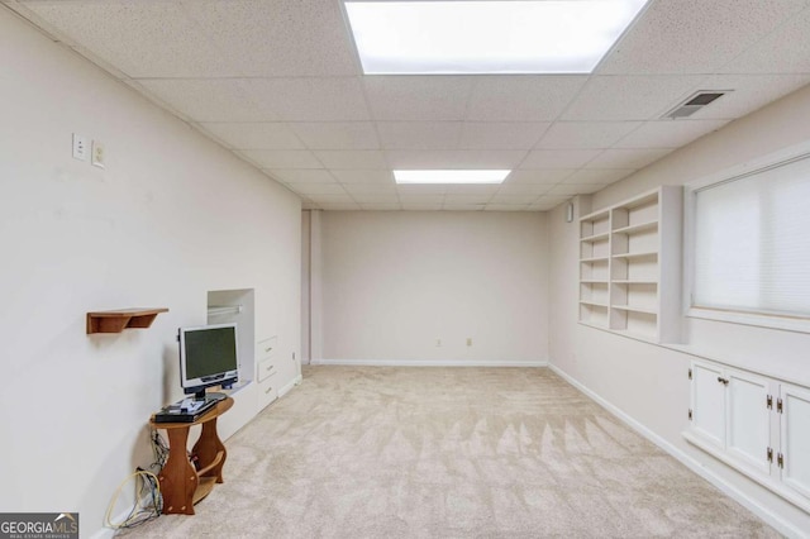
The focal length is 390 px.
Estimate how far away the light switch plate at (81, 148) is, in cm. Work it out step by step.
Endpoints: (80, 134), (80, 160)
Real size ~ 13.3 cm
Apparent size = 160 - 134 = 26 px
Distance from the camera = focal length * real size / apparent size = 390 * 13.3 / 26 = 199.5 cm
